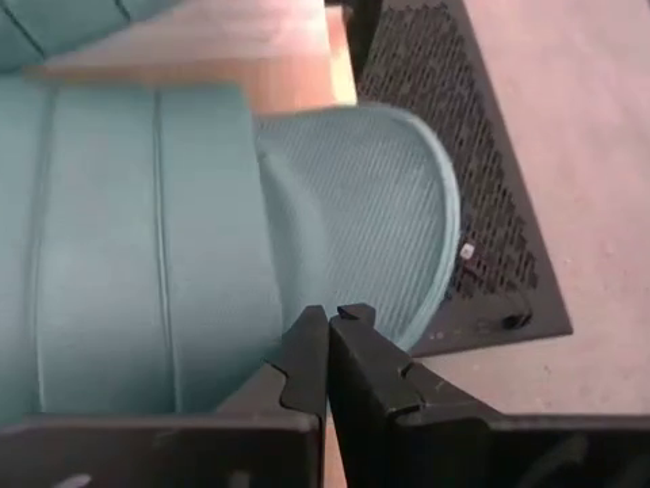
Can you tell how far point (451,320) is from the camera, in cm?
58.5 centimeters
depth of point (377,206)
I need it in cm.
15.9 centimeters
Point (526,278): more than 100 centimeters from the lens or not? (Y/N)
N
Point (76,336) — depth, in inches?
4.6 inches
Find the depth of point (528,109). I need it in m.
1.423 meters
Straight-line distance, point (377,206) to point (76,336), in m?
0.105 meters
